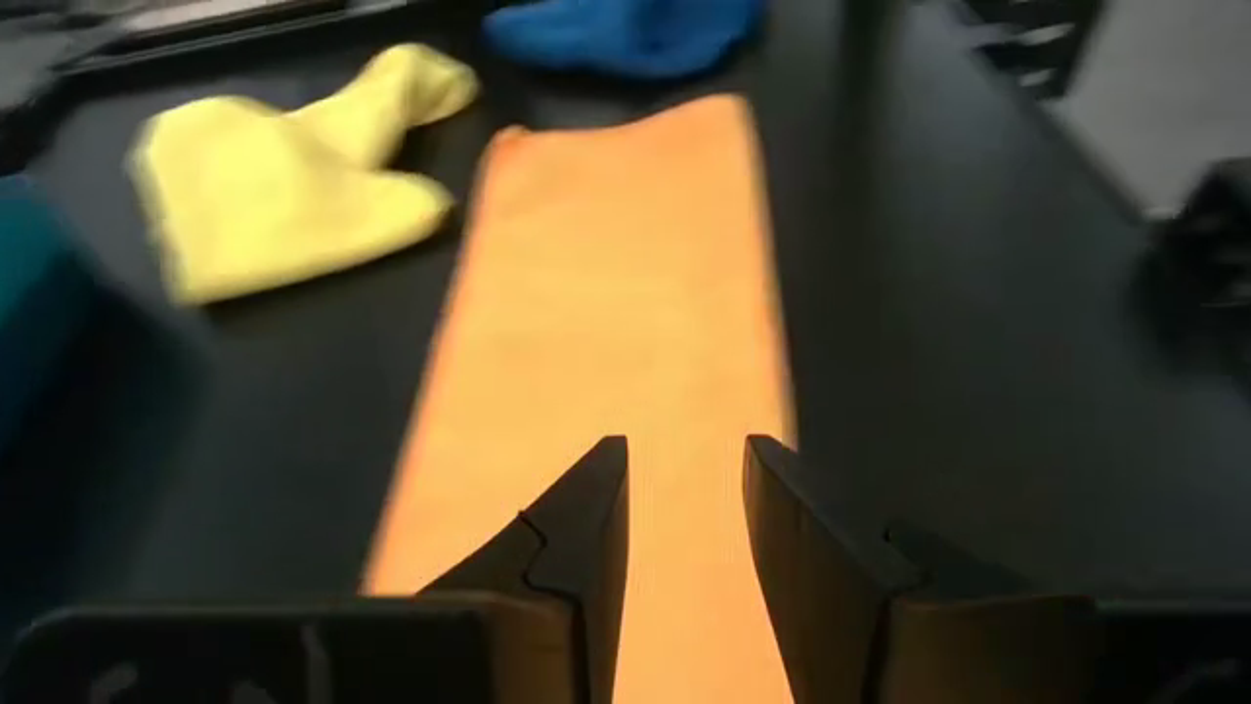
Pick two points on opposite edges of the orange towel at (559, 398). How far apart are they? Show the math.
True span ≈ 15.9 cm
Opposite edges: (422, 398), (788, 400)
Apparent span = √((788 − 422)² + (400 − 398)²) = 366 px
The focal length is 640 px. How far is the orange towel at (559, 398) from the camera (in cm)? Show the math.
Distance from the camera = focal length × true span / apparent span = 640 × 15.9 / 366 = 27.8 cm
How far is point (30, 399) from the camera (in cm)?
32.1
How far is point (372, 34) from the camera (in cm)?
54.5
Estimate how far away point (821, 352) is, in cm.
26.2
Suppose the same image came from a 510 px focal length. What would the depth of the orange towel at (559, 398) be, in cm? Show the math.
Distance from the camera = focal length × true span / apparent span = 510 × 15.9 / 366 = 22.2 cm
